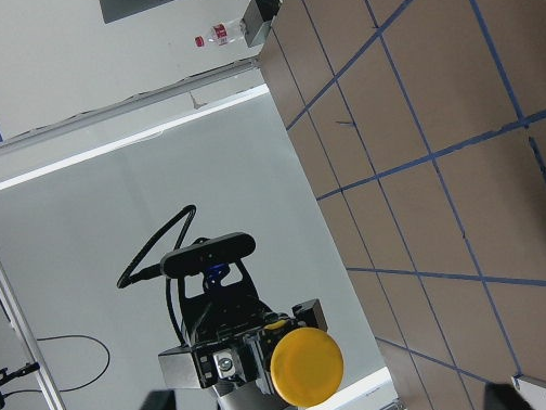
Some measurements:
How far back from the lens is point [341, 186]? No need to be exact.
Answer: 1.32 m.
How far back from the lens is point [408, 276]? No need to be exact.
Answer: 1.15 m.
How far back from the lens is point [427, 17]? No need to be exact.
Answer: 0.75 m.
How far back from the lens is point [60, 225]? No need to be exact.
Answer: 2.36 m.
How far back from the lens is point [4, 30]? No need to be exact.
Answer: 2.47 m.
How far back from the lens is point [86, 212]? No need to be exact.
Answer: 2.39 m.
